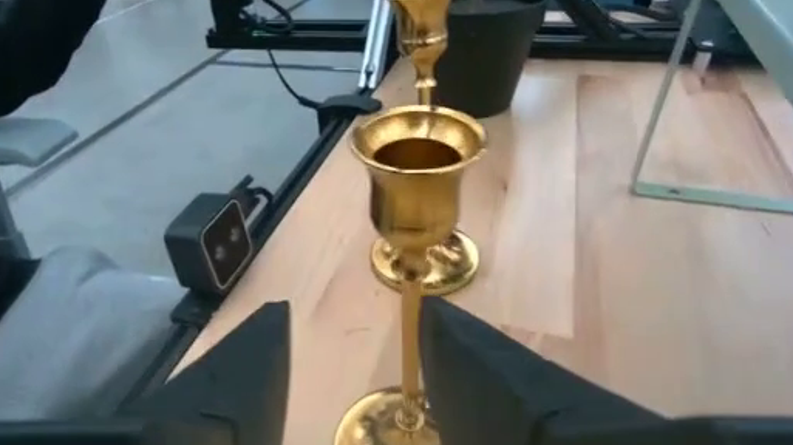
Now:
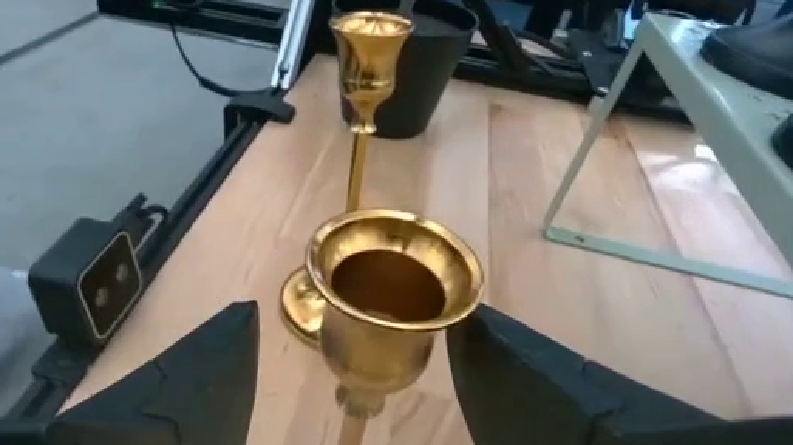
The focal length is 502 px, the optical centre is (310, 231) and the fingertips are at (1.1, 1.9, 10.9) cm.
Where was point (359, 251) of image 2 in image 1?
[396, 139]
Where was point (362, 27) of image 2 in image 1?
out of view
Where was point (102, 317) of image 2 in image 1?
[222, 270]
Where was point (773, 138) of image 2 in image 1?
out of view
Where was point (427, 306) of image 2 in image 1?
[449, 163]
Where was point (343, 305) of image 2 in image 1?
[383, 166]
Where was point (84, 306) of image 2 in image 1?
[207, 259]
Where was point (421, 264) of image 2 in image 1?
[442, 143]
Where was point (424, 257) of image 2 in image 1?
[443, 137]
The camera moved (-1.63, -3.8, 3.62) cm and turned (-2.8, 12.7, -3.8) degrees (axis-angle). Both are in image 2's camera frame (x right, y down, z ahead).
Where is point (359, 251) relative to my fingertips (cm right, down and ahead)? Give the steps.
In image 1: (396, 139)
Lens distortion: small
Without the rotation = (396, 139) rotated by (2.8, -12.7, 3.8) degrees = (291, 117)
Shift in y = 117 - 251 = -134 px
Pixels from centre = 117 - 231 = -114 px
Depth = (focal length * move down - pixels from centre * move ahead) / shift = (502 * (-3.8) - (-114) * 3.62) / (-134) = (-1907.6 - (-412.68)) / (-134) = -1494.92 / (-134) = 11.2 cm
Right of the camera = (x - centre x) * depth / focal length = (359 - 310) * 11.2 / 502 = 1.1 cm
Down from the camera = (y - centre y) * depth / focal length = (251 - 231) * 11.2 / 502 = 0.4 cm
Offset = (right, down, depth) - fingertips = (1.1, 0.4, 11.2) - (1.1, 1.9, 10.9) = (0.0, -1.5, 0.3) cm
Is that point where the fingertips would close? maybe
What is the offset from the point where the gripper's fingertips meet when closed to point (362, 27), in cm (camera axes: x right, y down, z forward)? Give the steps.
In image 1: out of view, so can't triangulate
Depth: about 19.4 cm
Right of the camera = (x - centre x) * depth / focal length = (362 - 310) * 19.4 / 502 = 2.0 cm
Down from the camera = (y - centre y) * depth / focal length = (27 - 231) * 19.4 / 502 = -7.9 cm
Offset = (right, down, depth) - fingertips = (2.0, -7.9, 19.4) - (1.1, 1.9, 10.9) = (0.9, -9.8, 8.5) cm
Is that point where the fingertips would close? no
